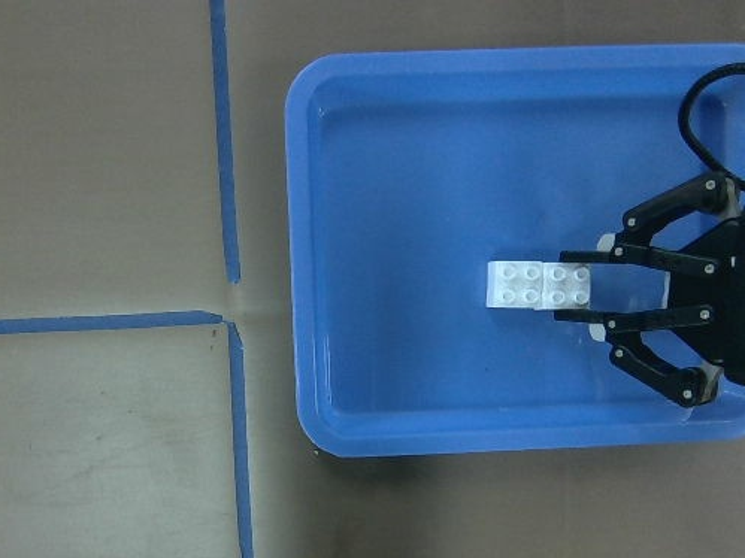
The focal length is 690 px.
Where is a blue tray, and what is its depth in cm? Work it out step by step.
Pixel: (438, 164)
Edge pixels: (526, 50), (539, 447)
Span in pixels = √((539 − 526)² + (447 − 50)²) = 397 px
True span ≈ 26.2 cm
Distance from the camera = focal length × true span ÷ span in pixels = 690 × 26.2 ÷ 397 = 45.5 cm
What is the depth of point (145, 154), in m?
0.480
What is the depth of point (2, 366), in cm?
49.2
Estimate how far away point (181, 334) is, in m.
0.493
